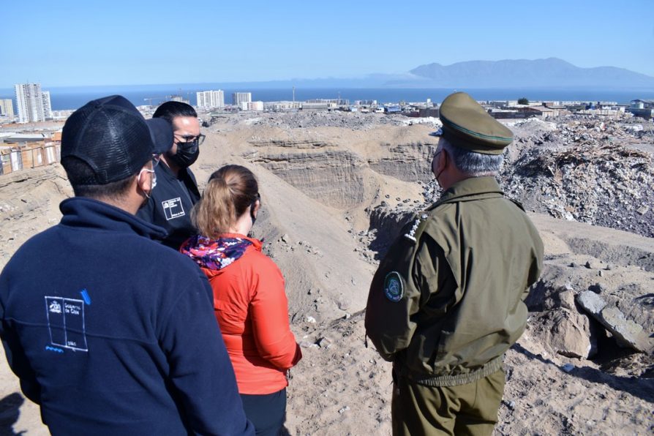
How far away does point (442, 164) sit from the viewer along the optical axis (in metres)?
2.59

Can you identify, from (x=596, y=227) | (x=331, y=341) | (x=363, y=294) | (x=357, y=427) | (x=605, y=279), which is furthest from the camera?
(x=596, y=227)

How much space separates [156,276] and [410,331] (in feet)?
4.34

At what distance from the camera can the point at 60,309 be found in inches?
61.7

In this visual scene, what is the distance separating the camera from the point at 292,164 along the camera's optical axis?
1806 centimetres

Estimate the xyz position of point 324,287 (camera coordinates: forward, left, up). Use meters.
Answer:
(9.65, 0.05, -1.31)

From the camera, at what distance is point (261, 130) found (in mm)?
18578

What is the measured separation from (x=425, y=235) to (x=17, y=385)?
5098 millimetres

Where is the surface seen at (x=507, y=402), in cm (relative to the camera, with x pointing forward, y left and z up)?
(447, -159, -163)

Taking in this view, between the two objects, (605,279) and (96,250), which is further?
(605,279)

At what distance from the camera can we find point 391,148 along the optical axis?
20.5 metres

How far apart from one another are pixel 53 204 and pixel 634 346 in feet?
38.5

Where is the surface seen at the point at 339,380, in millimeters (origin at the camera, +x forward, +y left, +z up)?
(5082, -121, -1622)

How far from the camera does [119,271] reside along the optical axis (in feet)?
5.03

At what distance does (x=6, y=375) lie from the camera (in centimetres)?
555

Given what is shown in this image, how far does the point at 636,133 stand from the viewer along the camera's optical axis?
89.6ft

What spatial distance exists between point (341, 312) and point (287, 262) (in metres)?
2.03

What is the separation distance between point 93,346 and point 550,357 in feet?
19.2

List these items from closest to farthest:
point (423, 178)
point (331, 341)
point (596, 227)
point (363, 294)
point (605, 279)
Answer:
point (331, 341)
point (605, 279)
point (363, 294)
point (596, 227)
point (423, 178)

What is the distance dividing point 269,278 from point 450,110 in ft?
4.05

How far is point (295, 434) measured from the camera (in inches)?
169

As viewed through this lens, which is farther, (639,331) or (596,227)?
(596,227)

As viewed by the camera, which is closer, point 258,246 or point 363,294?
point 258,246
